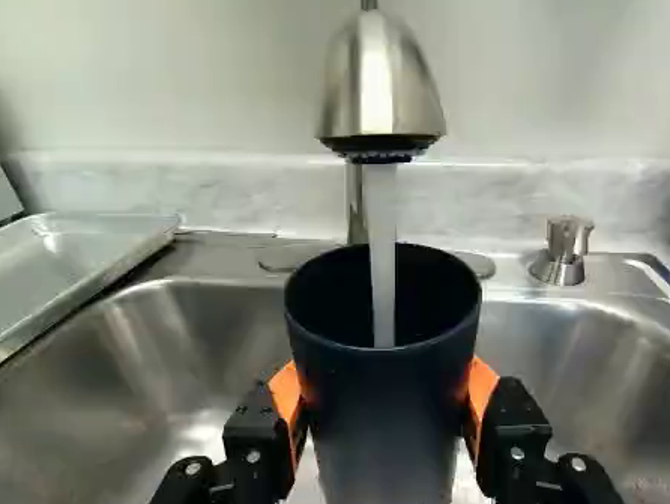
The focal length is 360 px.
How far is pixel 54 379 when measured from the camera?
319 mm

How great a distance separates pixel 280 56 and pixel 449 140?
0.21 metres

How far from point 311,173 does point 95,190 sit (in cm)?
30.5

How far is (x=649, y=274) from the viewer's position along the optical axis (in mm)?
324

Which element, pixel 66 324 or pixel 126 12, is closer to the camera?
pixel 66 324

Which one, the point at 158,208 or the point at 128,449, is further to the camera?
the point at 158,208

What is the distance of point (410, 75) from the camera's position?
5.13 inches

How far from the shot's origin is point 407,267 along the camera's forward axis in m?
0.15

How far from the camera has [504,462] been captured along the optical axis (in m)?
0.10

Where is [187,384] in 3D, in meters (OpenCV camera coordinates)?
(-0.177, 0.161, 0.440)

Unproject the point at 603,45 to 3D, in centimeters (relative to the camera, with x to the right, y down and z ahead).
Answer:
(26.4, -20.3, 34.7)

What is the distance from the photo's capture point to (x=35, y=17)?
1.596 ft

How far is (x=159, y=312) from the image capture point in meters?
0.41

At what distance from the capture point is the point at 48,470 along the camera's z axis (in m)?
0.31

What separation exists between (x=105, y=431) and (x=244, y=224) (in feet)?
0.91

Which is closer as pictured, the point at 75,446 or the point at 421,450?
the point at 421,450

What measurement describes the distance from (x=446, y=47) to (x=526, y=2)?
0.08 m
